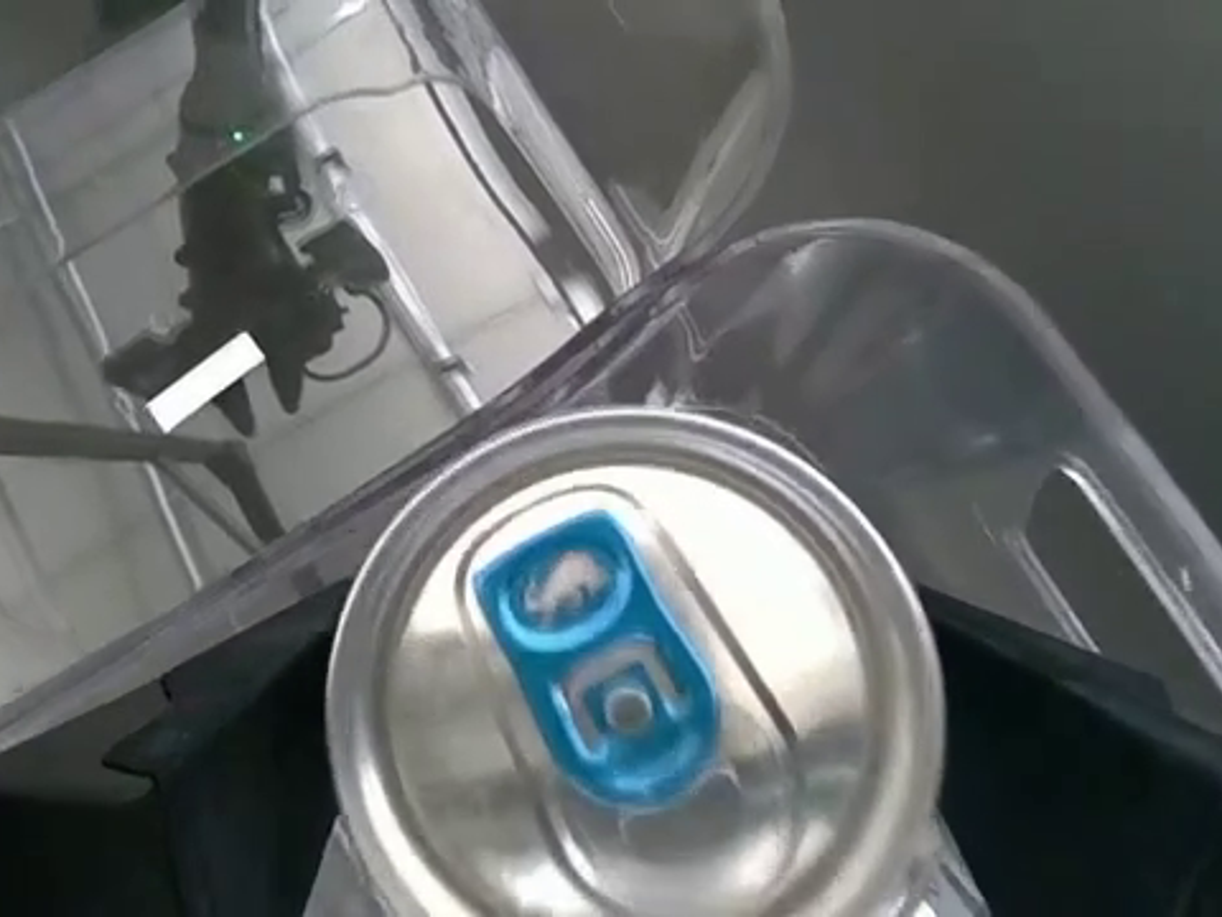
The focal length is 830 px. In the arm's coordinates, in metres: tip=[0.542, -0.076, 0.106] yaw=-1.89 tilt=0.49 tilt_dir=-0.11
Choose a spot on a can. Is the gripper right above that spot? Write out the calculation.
Can: at (625, 668)
Spot straight below the gripper: (634, 606)
Offset right in the picture ~ -0.001 m
Offset up in the picture ~ -0.004 m
Picture right, in the arm's axes = (cos(yaw), sin(yaw)) = (cos(-1.89), sin(-1.89)) = (-0.314, -0.949)
Picture up, in the arm's axes = (-sin(yaw), cos(yaw)) = (0.949, -0.314)
Move = offset right * picture right + offset up * picture up = -0.001 * (-0.314, -0.949) + (-0.004) * (0.949, -0.314) = (-0.003, 0.002) m
Target = tip + move = (0.542, -0.076) + (-0.003, 0.002) = (0.539, -0.074) m
Distance to move = sqrt((-0.003)**2 + 0.002**2) = 0.004 m
Lined up (within 0.02 m)? 0.004 < 0.02, so yes
